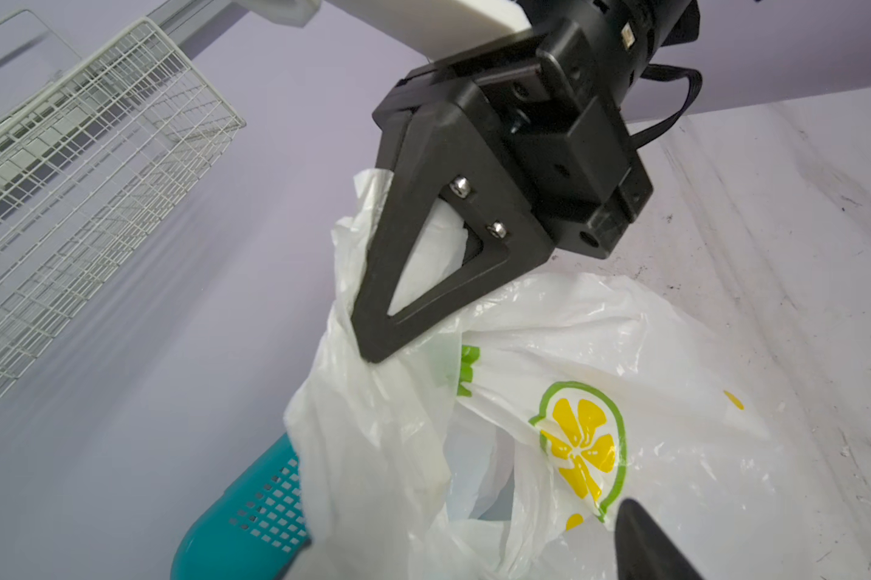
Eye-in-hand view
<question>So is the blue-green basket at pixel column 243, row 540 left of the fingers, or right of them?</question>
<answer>Left</answer>
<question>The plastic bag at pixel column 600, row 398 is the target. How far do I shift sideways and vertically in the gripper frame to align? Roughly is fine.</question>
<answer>Right by 50 mm, down by 33 mm</answer>
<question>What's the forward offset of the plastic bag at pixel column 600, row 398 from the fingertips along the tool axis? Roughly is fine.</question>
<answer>80 mm</answer>
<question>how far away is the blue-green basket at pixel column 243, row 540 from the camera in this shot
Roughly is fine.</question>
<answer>410 mm</answer>
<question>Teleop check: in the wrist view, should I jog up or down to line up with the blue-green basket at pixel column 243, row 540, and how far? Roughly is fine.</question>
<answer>Down by 305 mm</answer>
